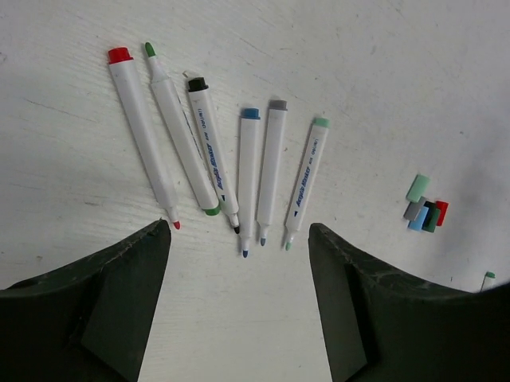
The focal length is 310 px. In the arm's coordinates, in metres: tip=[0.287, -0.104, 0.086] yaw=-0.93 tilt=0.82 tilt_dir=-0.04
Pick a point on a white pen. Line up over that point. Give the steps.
White pen: pixel (276, 115)
Where the gripper would land: (180, 193)
Offset right in the picture ~ 0.069 m
Offset up in the picture ~ 0.049 m
Picture right, in the arm's axes = (cos(yaw), sin(yaw)) = (cos(-0.93), sin(-0.93)) = (0.598, -0.802)
Picture up, in the arm's axes = (-sin(yaw), cos(yaw)) = (0.802, 0.598)
Move = offset right * picture right + offset up * picture up = 0.069 * (0.598, -0.802) + 0.049 * (0.802, 0.598) = (0.081, -0.026) m
Target = tip + move = (0.287, -0.104) + (0.081, -0.026) = (0.368, -0.130) m
Length of the move = sqrt(0.081**2 + (-0.026)**2) = 0.085 m
Already lined up (within 0.02 m)? 0.085 >= 0.02, so no
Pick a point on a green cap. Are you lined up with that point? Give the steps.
Green cap: pixel (211, 212)
Where the gripper would land: (180, 193)
Offset right in the picture ~ 0.018 m
Offset up in the picture ~ -0.015 m
Picture right, in the arm's axes = (cos(yaw), sin(yaw)) = (cos(-0.93), sin(-0.93)) = (0.598, -0.802)
Picture up, in the arm's axes = (-sin(yaw), cos(yaw)) = (0.802, 0.598)
Move = offset right * picture right + offset up * picture up = 0.018 * (0.598, -0.802) + (-0.015) * (0.802, 0.598) = (-0.001, -0.023) m
Target = tip + move = (0.287, -0.104) + (-0.001, -0.023) = (0.286, -0.127) m
Length of the move = sqrt((-0.001)**2 + (-0.023)**2) = 0.023 m
Lined up (within 0.02 m)? 0.023 >= 0.02, so no
